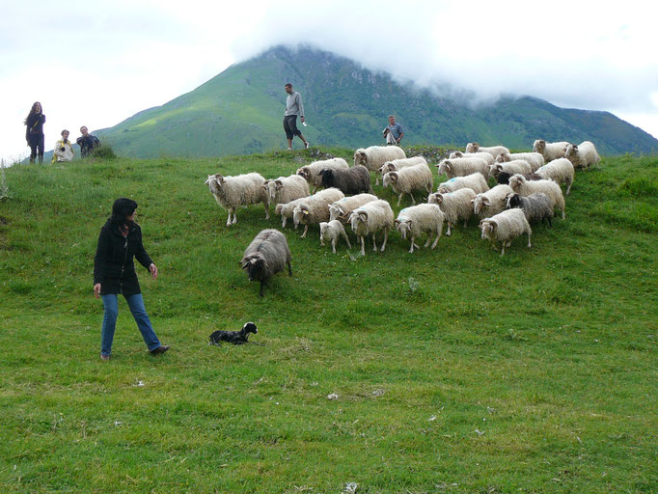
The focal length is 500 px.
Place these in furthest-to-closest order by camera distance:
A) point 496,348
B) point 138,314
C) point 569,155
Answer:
point 569,155 → point 496,348 → point 138,314

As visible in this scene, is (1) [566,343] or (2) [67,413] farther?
(1) [566,343]

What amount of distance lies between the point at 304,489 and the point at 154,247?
10901 millimetres

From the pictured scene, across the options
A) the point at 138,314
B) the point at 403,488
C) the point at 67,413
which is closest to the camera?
the point at 403,488

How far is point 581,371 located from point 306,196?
10475mm

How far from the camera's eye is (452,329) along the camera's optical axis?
1105 centimetres

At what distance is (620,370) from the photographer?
902cm

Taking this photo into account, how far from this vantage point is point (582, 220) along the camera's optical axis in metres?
17.4

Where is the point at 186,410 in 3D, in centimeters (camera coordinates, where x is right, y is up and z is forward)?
(-182, -209, 641)

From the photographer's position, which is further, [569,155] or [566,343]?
[569,155]

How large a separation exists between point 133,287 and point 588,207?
16.2 meters

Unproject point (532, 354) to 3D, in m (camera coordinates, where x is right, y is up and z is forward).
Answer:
(3.94, -2.09, 9.75)

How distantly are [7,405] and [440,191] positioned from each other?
1381cm

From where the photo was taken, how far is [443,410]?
695cm

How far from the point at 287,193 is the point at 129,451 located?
11.8m

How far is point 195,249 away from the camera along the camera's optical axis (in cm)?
1423

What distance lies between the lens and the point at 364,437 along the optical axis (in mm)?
6020

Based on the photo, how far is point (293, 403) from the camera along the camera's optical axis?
6.96m

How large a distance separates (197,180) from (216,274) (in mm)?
7875

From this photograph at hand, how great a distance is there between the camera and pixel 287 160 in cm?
2441

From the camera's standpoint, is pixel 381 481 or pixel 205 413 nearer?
pixel 381 481

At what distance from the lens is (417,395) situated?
744 cm

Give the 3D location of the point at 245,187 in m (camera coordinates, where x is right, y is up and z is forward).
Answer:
(-2.66, 1.89, 15.98)
